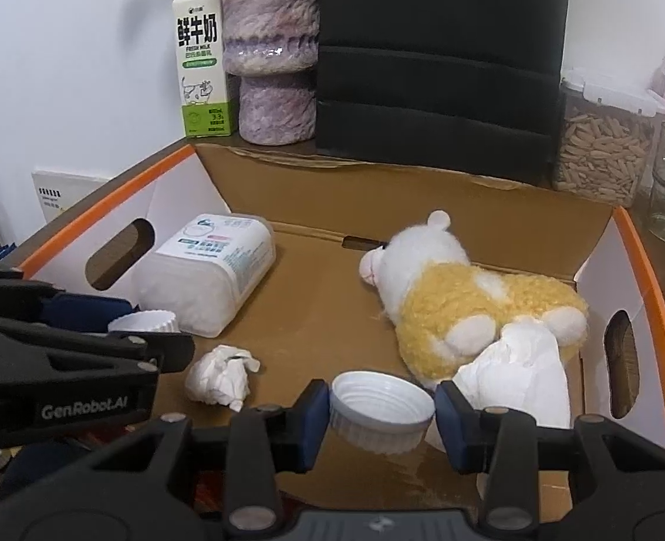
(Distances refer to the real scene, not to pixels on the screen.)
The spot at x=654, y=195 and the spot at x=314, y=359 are 37 cm apart.
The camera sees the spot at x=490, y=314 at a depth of 19 cm.
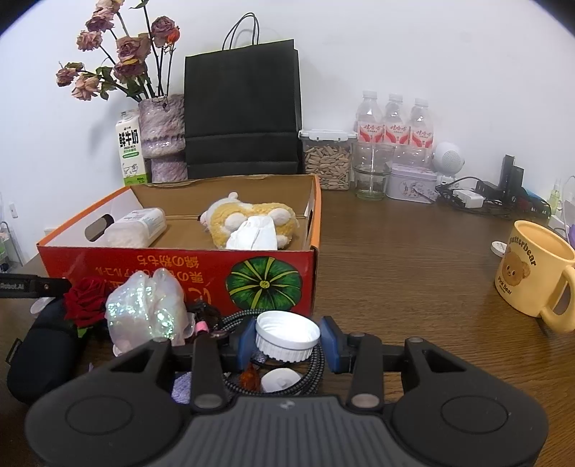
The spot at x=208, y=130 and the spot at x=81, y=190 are 66 cm apart.
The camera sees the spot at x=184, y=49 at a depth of 50 cm.
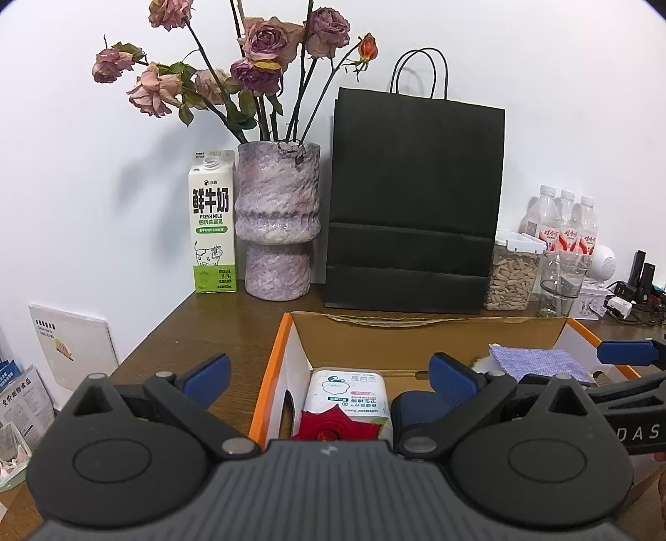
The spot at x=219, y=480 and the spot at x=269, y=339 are 34 cm apart.
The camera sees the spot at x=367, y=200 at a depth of 43 cm.
